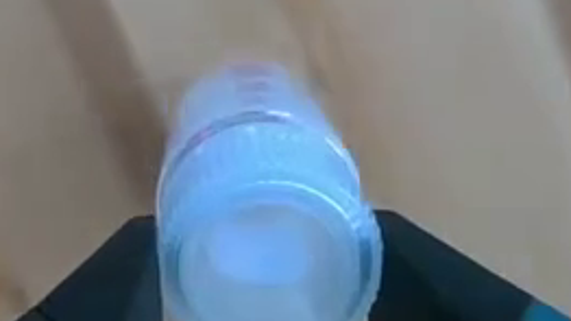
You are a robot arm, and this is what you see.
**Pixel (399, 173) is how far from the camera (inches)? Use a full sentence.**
Along the camera's viewing axis, pixel (399, 173) is 6.4 inches out.

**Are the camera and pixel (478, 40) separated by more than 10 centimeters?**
yes

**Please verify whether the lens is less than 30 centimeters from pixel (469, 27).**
yes

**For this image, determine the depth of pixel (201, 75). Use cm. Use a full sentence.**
Pixel (201, 75) lies at roughly 15.2 centimeters from the camera.

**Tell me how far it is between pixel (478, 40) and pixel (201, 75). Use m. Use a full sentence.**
The segment joining pixel (478, 40) and pixel (201, 75) has a length of 0.060 meters.

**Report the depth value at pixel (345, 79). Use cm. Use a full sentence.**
Relative to the camera, pixel (345, 79) sits at a depth of 15.6 centimeters.

